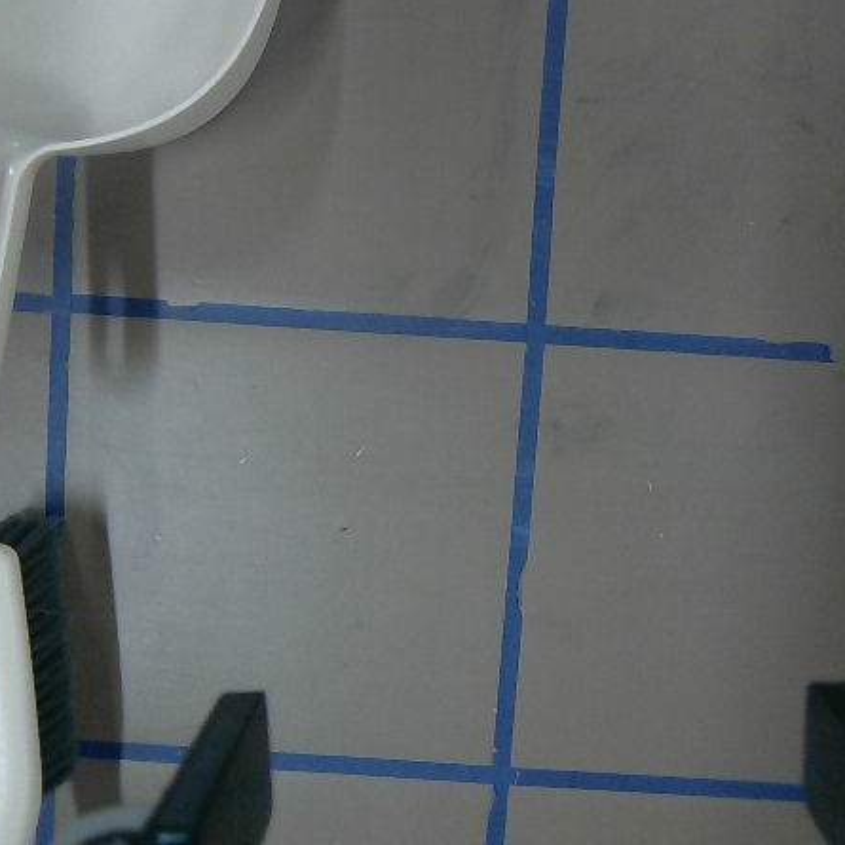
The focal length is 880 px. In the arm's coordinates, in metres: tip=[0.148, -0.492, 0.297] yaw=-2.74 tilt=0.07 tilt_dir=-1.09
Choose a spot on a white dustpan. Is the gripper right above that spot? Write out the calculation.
White dustpan: pixel (19, 48)
Going straight down, the gripper lands at: (497, 485)
Offset right in the picture: about -0.237 m
Offset up in the picture: about 0.225 m
Picture right, in the arm's axes = (cos(yaw), sin(yaw)) = (cos(-2.74), sin(-2.74)) = (-0.920, -0.391)
Picture up, in the arm's axes = (-sin(yaw), cos(yaw)) = (0.391, -0.920)
Move = offset right * picture right + offset up * picture up = -0.237 * (-0.920, -0.391) + 0.225 * (0.391, -0.920) = (0.306, -0.114) m
Goal = tip + move = (0.148, -0.492) + (0.306, -0.114) = (0.454, -0.606) m
Distance to move = sqrt(0.306^2 + (-0.114)^2) = 0.327 m
Lined up (within 0.02 m)? 0.327 >= 0.02, so no
